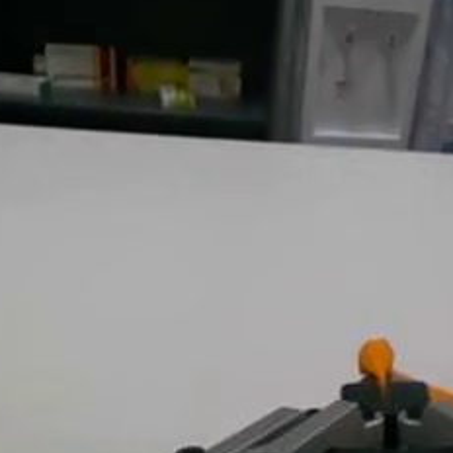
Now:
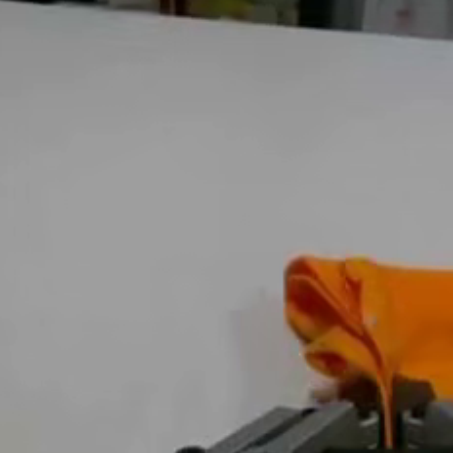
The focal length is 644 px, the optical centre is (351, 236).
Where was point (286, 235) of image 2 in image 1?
[216, 412]
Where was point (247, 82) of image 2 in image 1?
[181, 214]
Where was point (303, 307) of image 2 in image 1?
out of view
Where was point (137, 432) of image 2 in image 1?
out of view
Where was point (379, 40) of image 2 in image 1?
[315, 152]
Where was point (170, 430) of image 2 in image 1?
out of view
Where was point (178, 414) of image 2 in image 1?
out of view
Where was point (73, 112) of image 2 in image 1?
out of view
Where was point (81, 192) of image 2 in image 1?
[4, 370]
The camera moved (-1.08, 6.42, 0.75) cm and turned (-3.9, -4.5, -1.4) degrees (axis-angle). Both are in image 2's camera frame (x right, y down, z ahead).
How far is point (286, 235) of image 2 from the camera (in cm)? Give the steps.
Match in image 1: (216, 412)
Lens distortion: small
With the camera's turn undone = (216, 412) rotated by (3.9, 4.5, 1.4) degrees = (266, 361)
Parallax in y = 361 - 235 = 126 px
Pixels from centre = 361 - 236 = 125 px
Depth = (focal length × move down - pixels from centre × move ahead) / parallax = (644 × 6.42 - 125 × 0.75) / 126 = (4134.48 - 93.75) / 126 = 4040.73 / 126 = 32.1 cm
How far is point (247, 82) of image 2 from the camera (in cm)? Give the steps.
Match in image 1: (181, 214)
Lens distortion: small
With the camera's turn undone = (181, 214) rotated by (3.9, 4.5, 1.4) degrees = (235, 167)
Parallax in y = 167 - 82 = 85 px
Pixels from centre = 167 - 236 = -69 px
Depth = (focal length × move down - pixels from centre × move ahead) / parallax = (644 × 6.42 - (-69) × 0.75) / 85 = (4134.48 - (-51.75)) / 85 = 4186.23 / 85 = 49.2 cm
